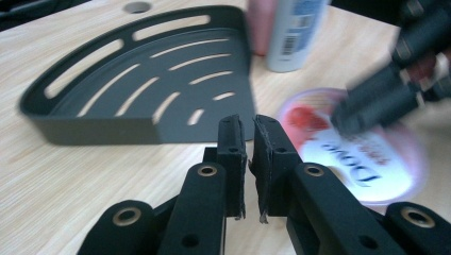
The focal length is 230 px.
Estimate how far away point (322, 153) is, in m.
0.145
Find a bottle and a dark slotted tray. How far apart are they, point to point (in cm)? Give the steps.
Bottle: pixel (299, 13), depth ≈ 24.7 cm
Dark slotted tray: pixel (154, 95), depth ≈ 27.0 cm
Offset across the image ≈ 18.3 cm
Depth offset = 27.0 - 24.7 = 2.3 cm
Total distance = √(offset across the image² + depth offset²) = √(18.3² + 2.3²) = 18.4 cm
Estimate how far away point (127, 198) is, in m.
0.192
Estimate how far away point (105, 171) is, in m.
0.207
